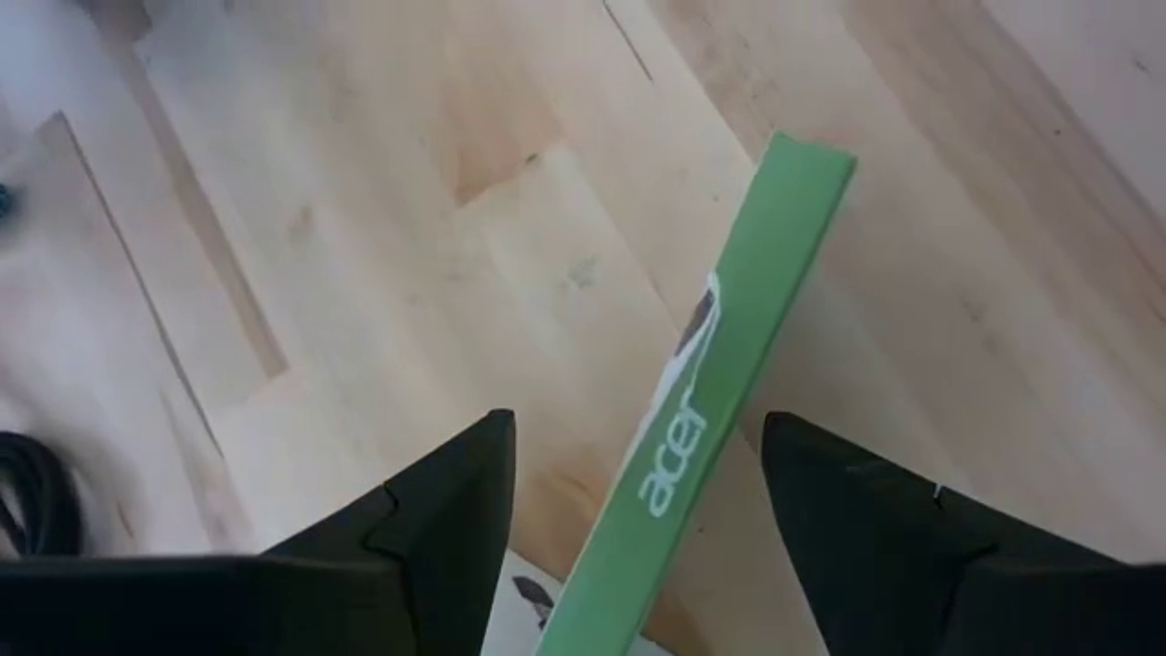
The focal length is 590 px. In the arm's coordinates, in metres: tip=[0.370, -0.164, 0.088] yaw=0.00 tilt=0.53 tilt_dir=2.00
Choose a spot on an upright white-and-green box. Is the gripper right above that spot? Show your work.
Upright white-and-green box: pixel (720, 390)
Going straight down, the gripper lands at: (642, 436)
Error right in the image ≈ 0.015 m
Error up in the image ≈ 0.008 m
Image right, in the arm's axes = (cos(yaw), sin(yaw)) = (cos(0.00), sin(0.00)) = (1.000, 0.000)
Image up, in the arm's axes = (-sin(yaw), cos(yaw)) = (0.000, 1.000)
Move = error right * image right + error up * image up = 0.015 * (1.000, 0.000) + 0.008 * (0.000, 1.000) = (0.015, 0.008) m
Goal = tip + move = (0.370, -0.164) + (0.015, 0.008) = (0.385, -0.156) m
Length of the move = sqrt(0.015^2 + 0.008^2) = 0.017 m
Lined up (within 0.02 m)? 0.017 < 0.02, so yes
